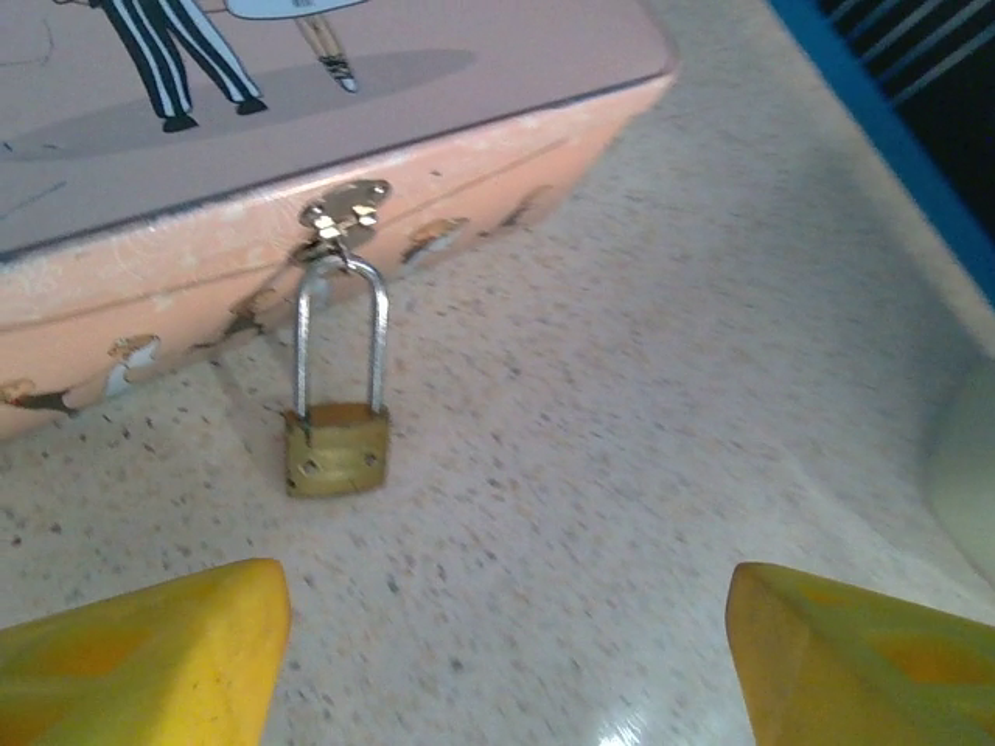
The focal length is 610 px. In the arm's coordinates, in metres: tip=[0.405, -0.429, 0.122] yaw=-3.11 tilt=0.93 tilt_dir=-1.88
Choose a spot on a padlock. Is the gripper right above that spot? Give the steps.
Padlock: pixel (336, 439)
Going straight down, the gripper lands at: (365, 604)
Gap right in the picture: about -0.018 m
Gap up in the picture: about 0.044 m
Picture right, in the arm's axes = (cos(yaw), sin(yaw)) = (cos(-3.11), sin(-3.11)) = (-1.000, -0.032)
Picture up, in the arm's axes = (-sin(yaw), cos(yaw)) = (0.032, -1.000)
Move = gap right * picture right + gap up * picture up = -0.018 * (-1.000, -0.032) + 0.044 * (0.032, -1.000) = (0.019, -0.043) m
Goal = tip + move = (0.405, -0.429) + (0.019, -0.043) = (0.424, -0.472) m
Distance to move = sqrt(0.019^2 + (-0.043)^2) = 0.047 m
Lined up (within 0.02 m)? 0.047 >= 0.02, so no
